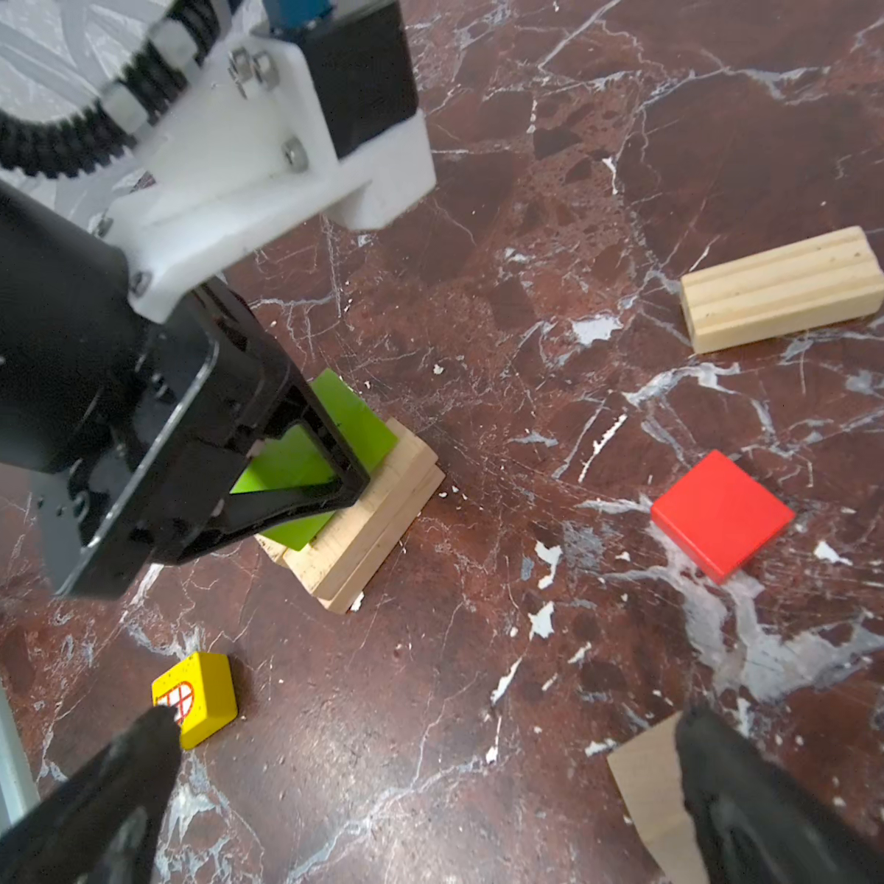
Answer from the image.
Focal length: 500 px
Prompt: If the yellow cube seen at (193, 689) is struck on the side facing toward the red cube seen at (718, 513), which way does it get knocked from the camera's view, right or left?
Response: left

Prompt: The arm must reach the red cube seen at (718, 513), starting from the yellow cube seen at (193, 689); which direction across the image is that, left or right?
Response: right

